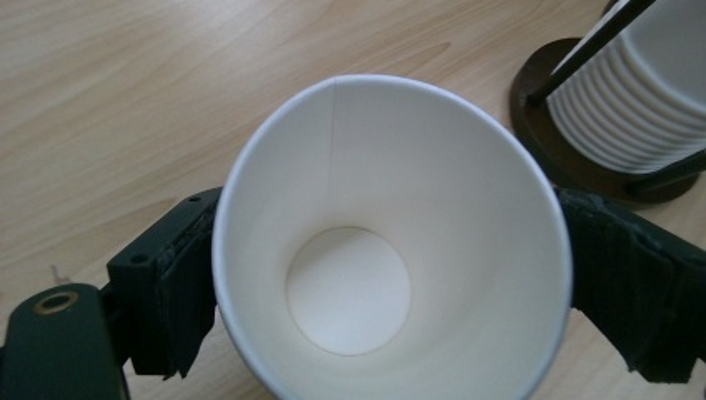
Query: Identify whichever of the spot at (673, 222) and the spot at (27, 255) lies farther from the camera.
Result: The spot at (673, 222) sits farther back.
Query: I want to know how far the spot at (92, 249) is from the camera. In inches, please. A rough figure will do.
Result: Depth: 6 inches.
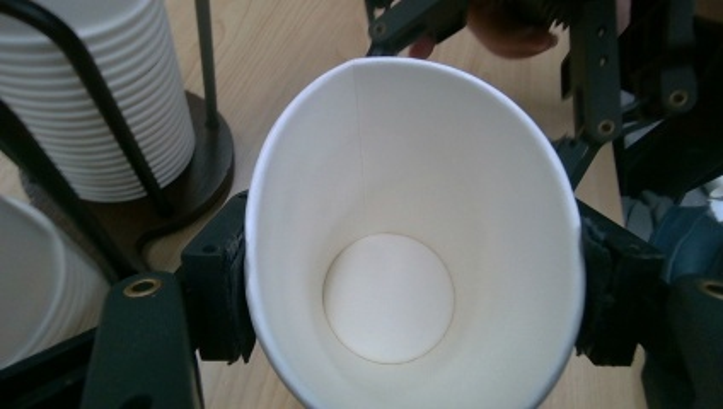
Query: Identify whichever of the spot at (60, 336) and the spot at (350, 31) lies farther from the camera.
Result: The spot at (350, 31) sits farther back.
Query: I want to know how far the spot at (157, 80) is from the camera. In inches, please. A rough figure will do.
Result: Depth: 6 inches.
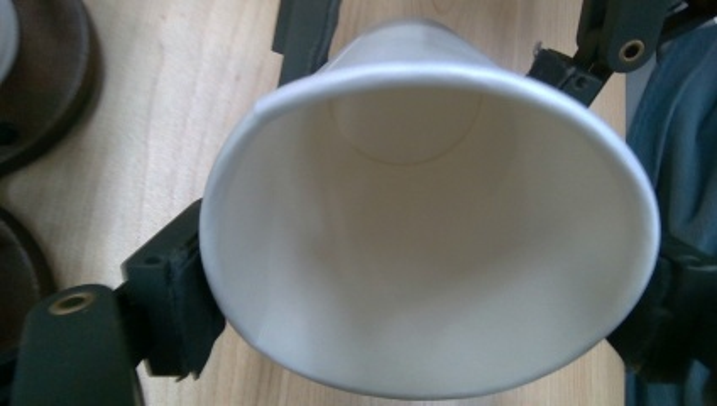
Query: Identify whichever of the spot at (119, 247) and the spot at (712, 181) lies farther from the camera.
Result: The spot at (712, 181) sits farther back.
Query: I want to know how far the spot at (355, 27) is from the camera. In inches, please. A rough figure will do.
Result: Depth: 7 inches.
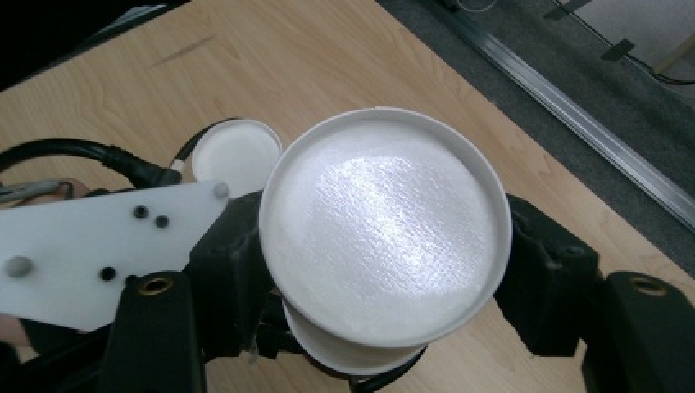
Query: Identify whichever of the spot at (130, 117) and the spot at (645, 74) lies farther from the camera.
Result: The spot at (645, 74) sits farther back.
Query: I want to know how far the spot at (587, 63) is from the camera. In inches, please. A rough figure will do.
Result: Depth: 49 inches.
